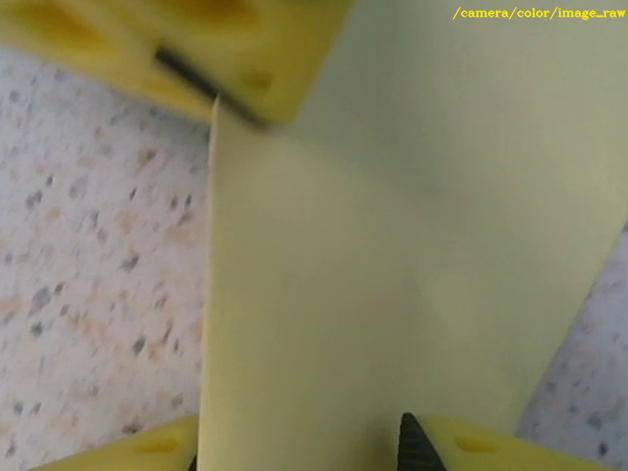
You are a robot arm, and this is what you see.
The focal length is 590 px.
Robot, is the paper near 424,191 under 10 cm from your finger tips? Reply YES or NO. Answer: YES
